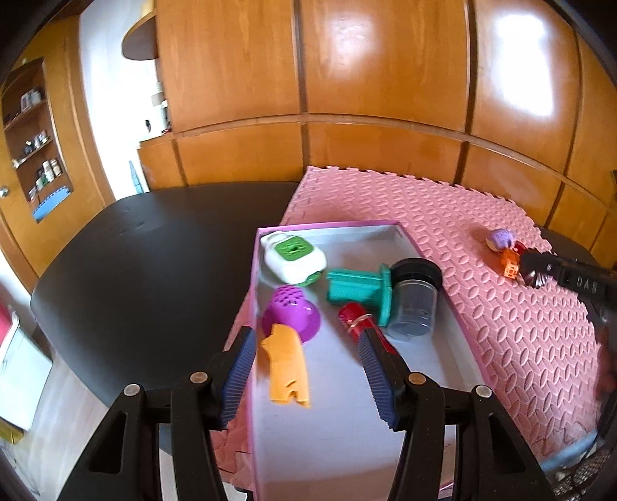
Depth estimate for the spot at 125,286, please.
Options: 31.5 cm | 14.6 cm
31.5 cm
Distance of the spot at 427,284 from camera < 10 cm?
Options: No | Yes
No
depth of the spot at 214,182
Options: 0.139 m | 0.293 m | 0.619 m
0.619 m
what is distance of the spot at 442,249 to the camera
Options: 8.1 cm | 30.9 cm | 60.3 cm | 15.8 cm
30.9 cm
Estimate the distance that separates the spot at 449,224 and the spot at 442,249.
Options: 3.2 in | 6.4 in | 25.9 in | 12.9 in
3.2 in
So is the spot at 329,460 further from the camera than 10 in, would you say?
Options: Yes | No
No
